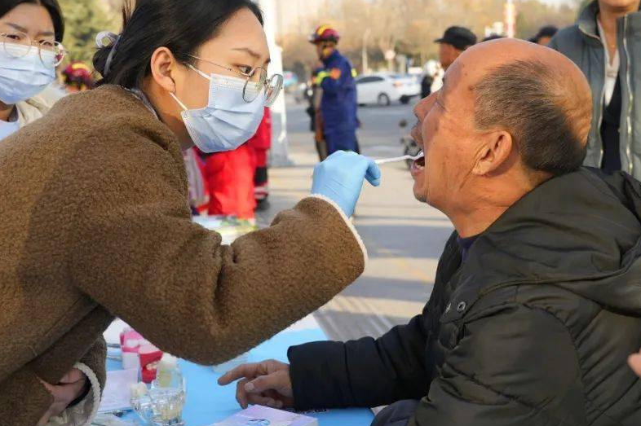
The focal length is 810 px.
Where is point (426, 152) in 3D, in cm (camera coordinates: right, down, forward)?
(21, -12, 164)

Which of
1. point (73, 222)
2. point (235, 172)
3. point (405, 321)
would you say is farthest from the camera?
point (235, 172)

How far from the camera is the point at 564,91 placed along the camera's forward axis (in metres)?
1.51

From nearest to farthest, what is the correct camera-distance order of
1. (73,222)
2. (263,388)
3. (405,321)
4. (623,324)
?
1. (73,222)
2. (623,324)
3. (263,388)
4. (405,321)

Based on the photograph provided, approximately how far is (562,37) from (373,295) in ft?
7.50

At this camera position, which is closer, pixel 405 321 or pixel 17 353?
pixel 17 353

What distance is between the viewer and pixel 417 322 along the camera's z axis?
1.92 m

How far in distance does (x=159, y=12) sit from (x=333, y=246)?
0.59m

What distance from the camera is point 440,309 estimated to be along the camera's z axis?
5.73 ft

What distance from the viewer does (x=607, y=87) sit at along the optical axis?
356 cm

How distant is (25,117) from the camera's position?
3.17 metres

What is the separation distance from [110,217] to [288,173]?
10.9m

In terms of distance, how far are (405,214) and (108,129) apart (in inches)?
275

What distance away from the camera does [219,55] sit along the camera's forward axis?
1528 millimetres

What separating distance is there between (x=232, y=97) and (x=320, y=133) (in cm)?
864

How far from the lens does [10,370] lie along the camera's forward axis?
122 centimetres

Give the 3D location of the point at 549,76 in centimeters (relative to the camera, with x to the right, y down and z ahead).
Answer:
(43, -25, 151)

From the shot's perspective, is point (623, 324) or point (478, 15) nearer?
point (623, 324)

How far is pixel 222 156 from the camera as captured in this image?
5799mm

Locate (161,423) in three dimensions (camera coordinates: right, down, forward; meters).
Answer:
(-0.36, 0.48, 1.84)

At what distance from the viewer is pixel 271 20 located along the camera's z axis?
463 inches

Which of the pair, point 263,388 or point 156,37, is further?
point 263,388

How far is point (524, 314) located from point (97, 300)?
671mm
